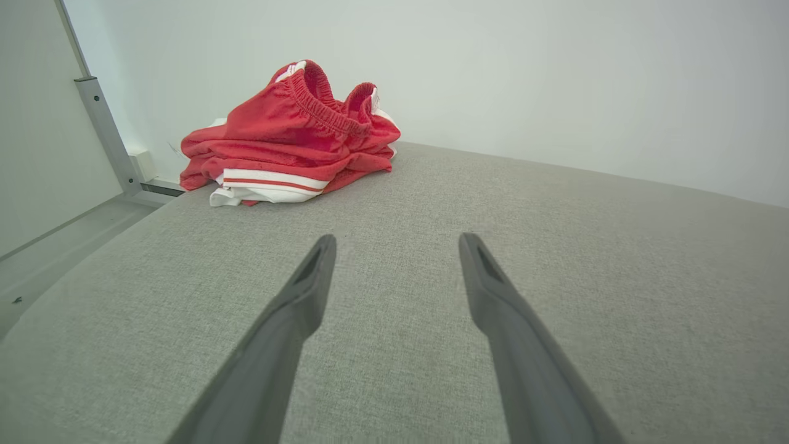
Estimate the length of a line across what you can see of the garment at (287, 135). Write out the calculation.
True size ≈ 25.4 cm
Endpoints: (181, 173), (377, 104)
Apparent size = √((377 − 181)² + (173 − 104)²) = 208 px
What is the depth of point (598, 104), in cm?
57.2
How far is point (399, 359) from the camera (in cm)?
19.4
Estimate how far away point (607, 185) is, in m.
0.401
